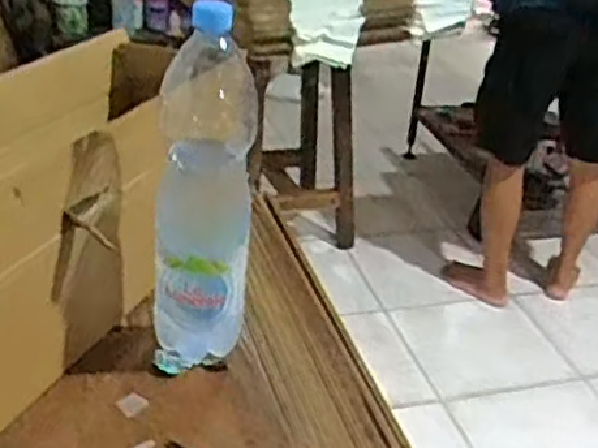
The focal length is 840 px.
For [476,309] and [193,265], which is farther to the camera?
[476,309]

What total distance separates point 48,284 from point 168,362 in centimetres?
14.2

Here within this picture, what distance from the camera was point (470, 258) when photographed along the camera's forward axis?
2.624 m

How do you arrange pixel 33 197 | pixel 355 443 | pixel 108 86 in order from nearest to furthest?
pixel 33 197 → pixel 355 443 → pixel 108 86

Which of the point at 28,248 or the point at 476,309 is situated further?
the point at 476,309

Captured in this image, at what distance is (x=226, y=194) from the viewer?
773 millimetres

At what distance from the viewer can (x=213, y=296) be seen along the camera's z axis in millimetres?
801

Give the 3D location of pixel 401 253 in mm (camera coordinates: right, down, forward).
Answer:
(328, 94, 2670)

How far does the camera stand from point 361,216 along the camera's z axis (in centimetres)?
273.8

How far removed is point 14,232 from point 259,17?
4.400ft

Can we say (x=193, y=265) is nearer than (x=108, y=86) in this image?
Yes

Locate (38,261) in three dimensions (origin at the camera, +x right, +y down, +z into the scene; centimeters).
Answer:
(-22.3, 3.2, 73.5)

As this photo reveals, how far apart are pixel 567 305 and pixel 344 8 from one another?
1.144 m

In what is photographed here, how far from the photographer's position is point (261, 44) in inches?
78.56

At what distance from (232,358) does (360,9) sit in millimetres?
1334

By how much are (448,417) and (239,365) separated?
1277 mm

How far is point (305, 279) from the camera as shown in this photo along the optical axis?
3.241 ft

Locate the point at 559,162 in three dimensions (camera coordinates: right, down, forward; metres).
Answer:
(0.866, -0.206, 2.765)

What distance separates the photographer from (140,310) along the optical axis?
0.903 metres

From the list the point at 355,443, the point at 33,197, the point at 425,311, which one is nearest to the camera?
the point at 33,197

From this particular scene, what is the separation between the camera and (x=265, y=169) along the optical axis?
2.652m

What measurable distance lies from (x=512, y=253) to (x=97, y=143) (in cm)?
208.7

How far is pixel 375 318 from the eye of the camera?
2308 mm
